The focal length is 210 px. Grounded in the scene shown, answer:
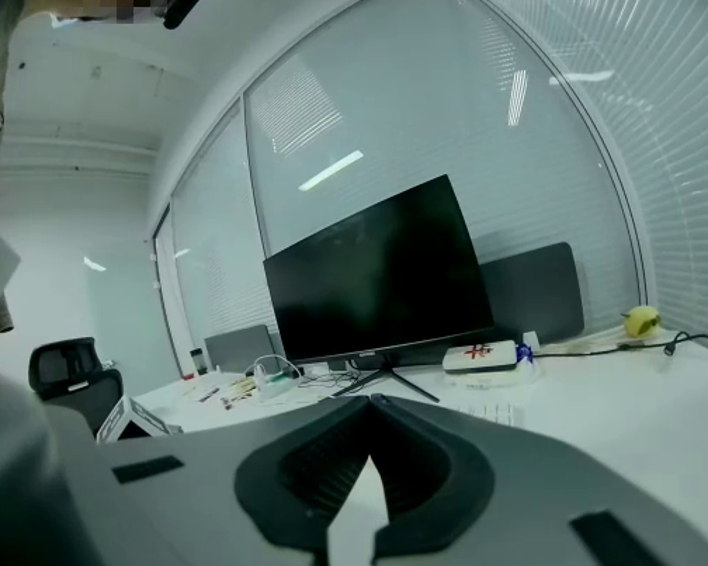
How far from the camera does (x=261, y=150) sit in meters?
0.94

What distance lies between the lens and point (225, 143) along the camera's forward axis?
1121 millimetres

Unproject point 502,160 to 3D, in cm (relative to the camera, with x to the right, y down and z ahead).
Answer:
(39.6, -33.9, 45.9)

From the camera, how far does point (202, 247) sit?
129.0 centimetres

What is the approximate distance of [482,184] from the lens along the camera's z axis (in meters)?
0.49

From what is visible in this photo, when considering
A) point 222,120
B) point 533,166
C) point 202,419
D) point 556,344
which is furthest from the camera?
point 222,120

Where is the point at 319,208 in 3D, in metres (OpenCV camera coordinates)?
(-0.130, -0.278, 0.772)

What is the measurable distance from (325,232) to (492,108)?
61.6 cm

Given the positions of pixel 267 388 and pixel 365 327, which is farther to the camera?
pixel 267 388

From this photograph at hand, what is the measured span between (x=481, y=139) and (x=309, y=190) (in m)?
0.61

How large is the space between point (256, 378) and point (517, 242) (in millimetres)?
904

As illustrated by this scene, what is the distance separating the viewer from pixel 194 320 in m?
1.49

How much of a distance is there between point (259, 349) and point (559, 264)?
1.17 m

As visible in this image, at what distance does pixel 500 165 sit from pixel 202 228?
1.64 metres

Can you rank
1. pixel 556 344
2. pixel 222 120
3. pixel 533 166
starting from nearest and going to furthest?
pixel 556 344, pixel 533 166, pixel 222 120

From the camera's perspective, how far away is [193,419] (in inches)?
23.27

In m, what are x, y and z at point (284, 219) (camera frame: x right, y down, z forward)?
(-0.295, -0.268, 0.870)

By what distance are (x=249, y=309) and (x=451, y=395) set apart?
99.0 centimetres

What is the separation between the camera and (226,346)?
1141 millimetres

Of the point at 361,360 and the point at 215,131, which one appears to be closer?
the point at 361,360

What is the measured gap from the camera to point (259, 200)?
0.95m

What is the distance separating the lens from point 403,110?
22.86 inches

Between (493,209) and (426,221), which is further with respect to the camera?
(493,209)
